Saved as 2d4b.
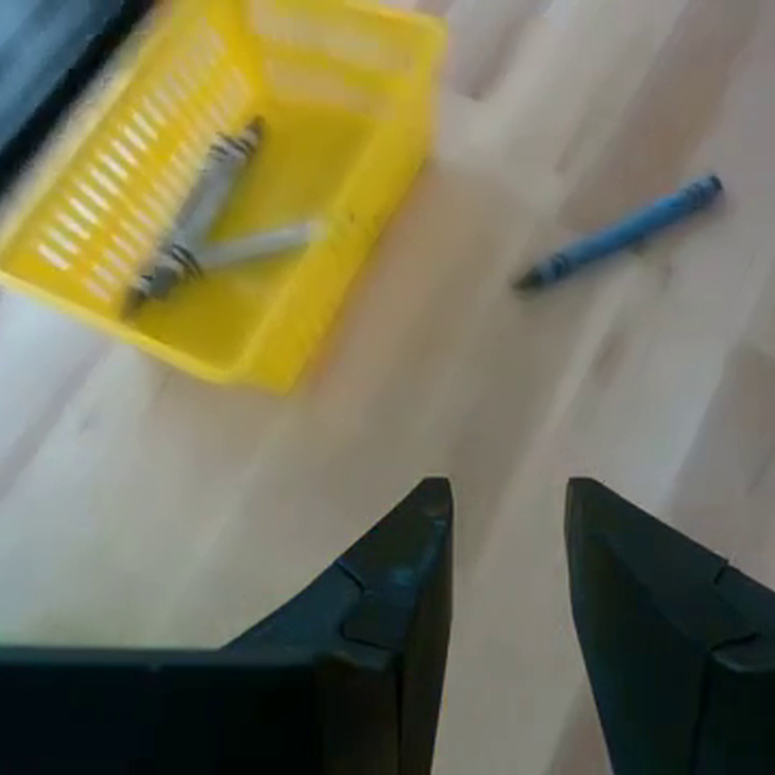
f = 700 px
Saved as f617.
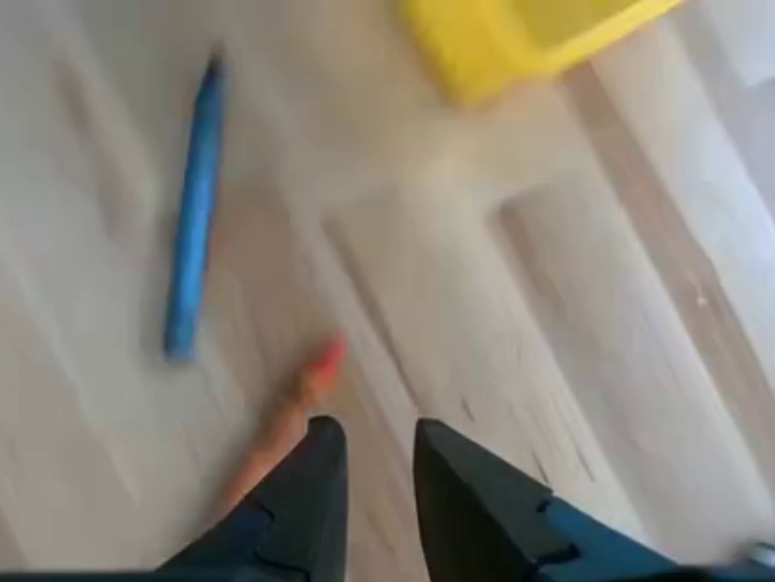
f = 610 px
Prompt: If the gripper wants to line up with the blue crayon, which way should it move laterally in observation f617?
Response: left

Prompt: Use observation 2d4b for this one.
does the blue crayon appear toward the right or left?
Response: right

